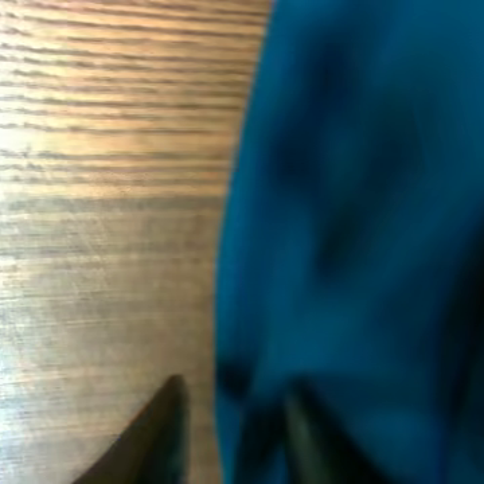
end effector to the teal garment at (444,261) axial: 32 millimeters
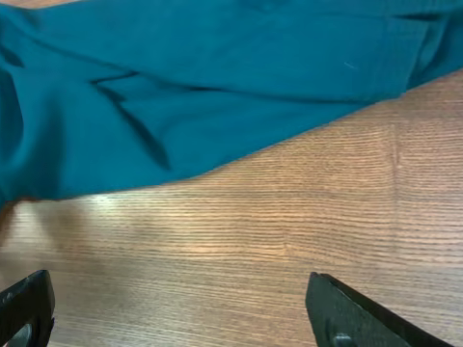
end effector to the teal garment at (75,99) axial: 212 millimeters
